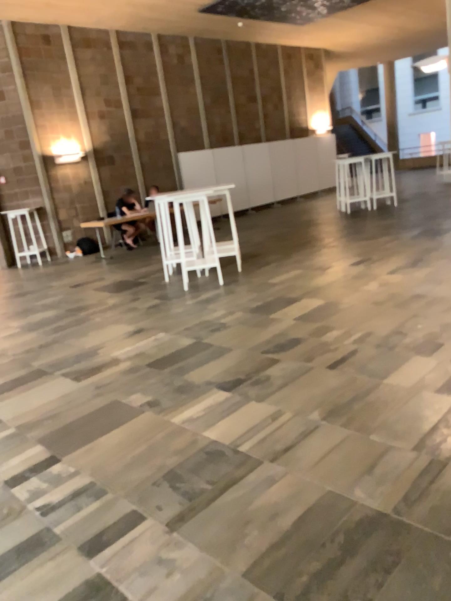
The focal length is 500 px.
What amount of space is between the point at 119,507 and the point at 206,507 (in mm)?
417

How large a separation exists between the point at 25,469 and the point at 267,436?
4.37ft

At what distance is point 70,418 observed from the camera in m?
3.22

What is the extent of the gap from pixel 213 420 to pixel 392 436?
39.6 inches

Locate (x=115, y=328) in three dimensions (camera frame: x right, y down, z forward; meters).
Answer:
(-1.08, 0.34, 4.89)

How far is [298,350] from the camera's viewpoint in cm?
379

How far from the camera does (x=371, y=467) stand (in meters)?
2.30

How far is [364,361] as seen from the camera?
3.43m

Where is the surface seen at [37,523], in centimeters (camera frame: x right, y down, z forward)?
(-85, 104, 225)

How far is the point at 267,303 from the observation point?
499 cm

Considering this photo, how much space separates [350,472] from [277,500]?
0.38m

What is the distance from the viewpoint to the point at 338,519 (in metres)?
2.01

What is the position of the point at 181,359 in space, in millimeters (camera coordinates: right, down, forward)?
(-345, 518, 3936)

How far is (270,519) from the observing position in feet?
6.77

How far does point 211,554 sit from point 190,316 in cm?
310

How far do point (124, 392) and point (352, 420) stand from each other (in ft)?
5.27

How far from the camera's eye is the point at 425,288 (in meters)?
4.71

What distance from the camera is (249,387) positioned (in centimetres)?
329
